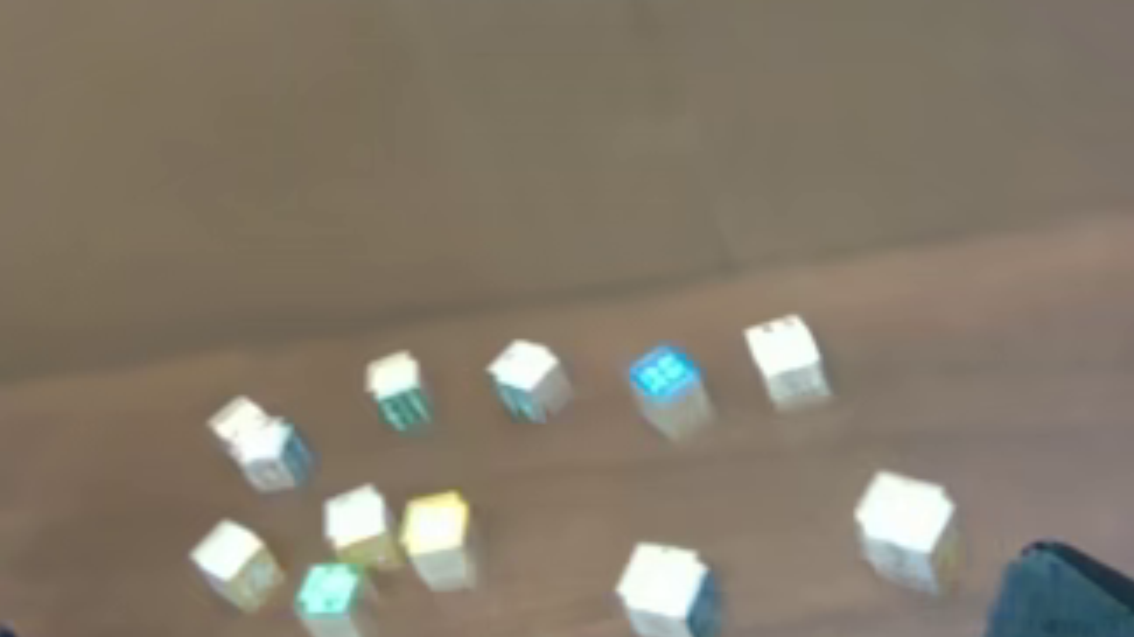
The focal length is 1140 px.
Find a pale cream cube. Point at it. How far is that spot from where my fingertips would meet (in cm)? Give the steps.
Where the fingertips would meet: pixel (448, 598), depth ~ 9.5 cm
Pale cream cube: pixel (232, 554), depth ~ 64.0 cm
Forward = object depth - fingertip depth = 64.0 - 9.5 = 54.5 cm
Right of the fingertips ~ -12.3 cm
Down from the fingertips ~ 17.6 cm
Distance = sqrt(forward**2 + right**2 + down**2) = sqrt(54.5**2 + (-12.3)**2 + 17.6**2) = 58.6 cm
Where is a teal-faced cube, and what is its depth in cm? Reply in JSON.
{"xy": [397, 376], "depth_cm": 73.3}
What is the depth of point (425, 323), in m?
0.83
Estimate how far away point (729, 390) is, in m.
0.64
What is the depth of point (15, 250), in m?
0.96
